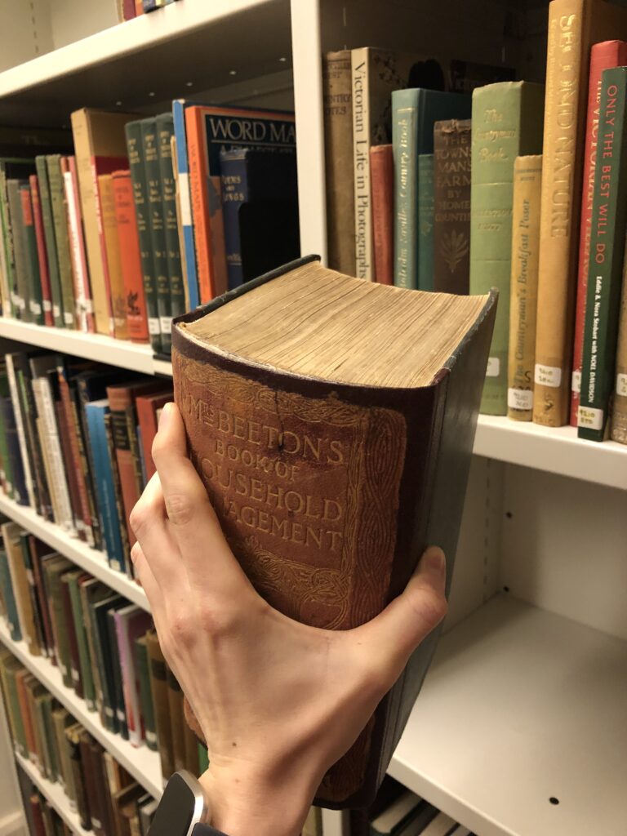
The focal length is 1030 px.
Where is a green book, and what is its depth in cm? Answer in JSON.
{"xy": [492, 206], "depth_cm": 67.7}
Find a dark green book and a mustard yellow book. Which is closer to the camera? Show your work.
Dark green book: at (143, 229), depth ~ 95.0 cm
Mustard yellow book: at (522, 286), depth ~ 67.2 cm
Depths: 67.2 < 95.0
Answer: mustard yellow book
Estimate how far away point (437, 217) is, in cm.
71.0
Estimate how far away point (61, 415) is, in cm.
120.7
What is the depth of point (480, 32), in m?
0.843
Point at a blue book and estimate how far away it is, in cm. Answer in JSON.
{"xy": [406, 166], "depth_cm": 72.0}
